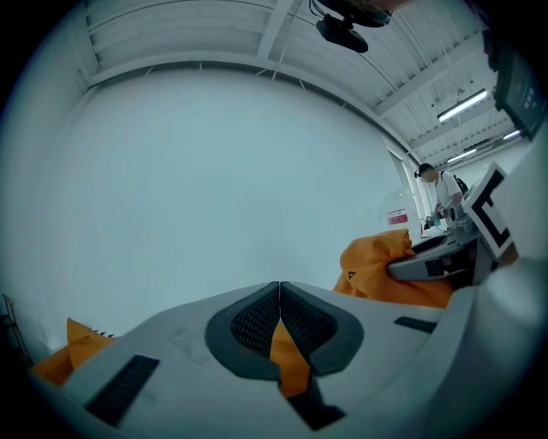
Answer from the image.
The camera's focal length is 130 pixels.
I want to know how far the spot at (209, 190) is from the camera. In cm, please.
52.0 cm.
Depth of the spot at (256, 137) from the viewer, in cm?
66.0 cm.
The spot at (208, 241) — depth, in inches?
18.8 in.
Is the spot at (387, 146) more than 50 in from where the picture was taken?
Yep.
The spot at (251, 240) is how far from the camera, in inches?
21.3 in.
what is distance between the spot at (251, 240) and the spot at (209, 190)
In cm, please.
28.5 cm.
